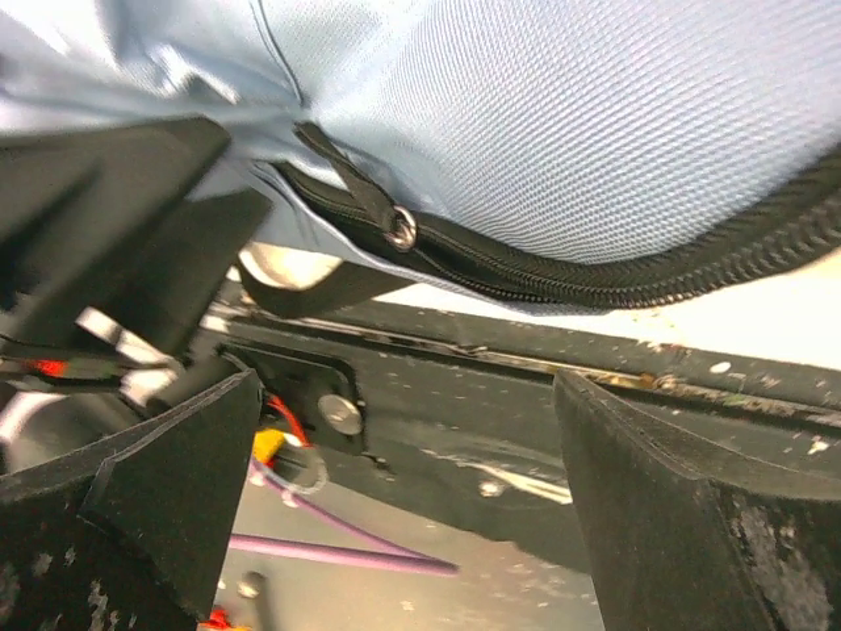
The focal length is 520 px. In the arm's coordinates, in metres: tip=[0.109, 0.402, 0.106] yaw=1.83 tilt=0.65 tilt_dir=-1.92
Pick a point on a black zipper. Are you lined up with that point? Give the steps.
Black zipper: pixel (631, 270)
Where the gripper would land, going straight down: (529, 269)
Error right in the picture ≈ 0.055 m
Error up in the picture ≈ 0.053 m
Picture right, in the arm's axes = (cos(yaw), sin(yaw)) = (cos(1.83), sin(1.83)) = (-0.256, 0.967)
Picture up, in the arm's axes = (-sin(yaw), cos(yaw)) = (-0.967, -0.256)
Move = error right × picture right + error up × picture up = 0.055 × (-0.256, 0.967) + 0.053 × (-0.967, -0.256) = (-0.065, 0.040) m
Target = tip + move = (0.109, 0.402) + (-0.065, 0.040) = (0.044, 0.442) m
Distance to move = √((-0.065)² + 0.040²) = 0.076 m
Lined up (within 0.02 m)? 0.076 ≥ 0.02, so no
